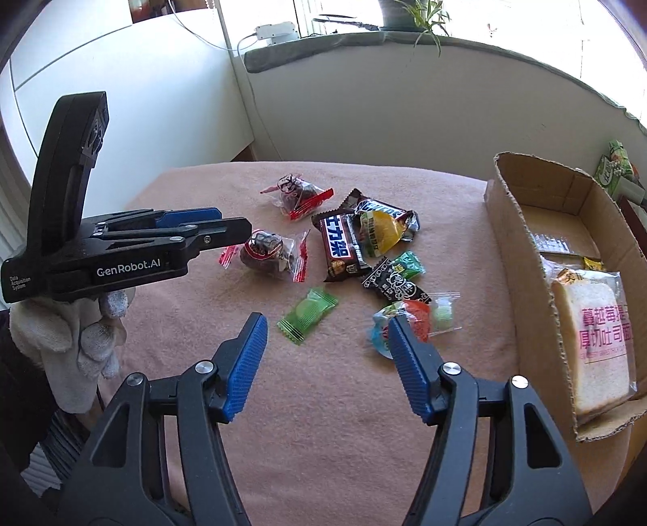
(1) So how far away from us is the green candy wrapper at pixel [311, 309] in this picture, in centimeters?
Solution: Maybe 18.4 centimeters.
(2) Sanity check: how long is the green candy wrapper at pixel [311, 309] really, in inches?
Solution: Estimated 1.8 inches.
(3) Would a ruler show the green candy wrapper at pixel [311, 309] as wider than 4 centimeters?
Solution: No.
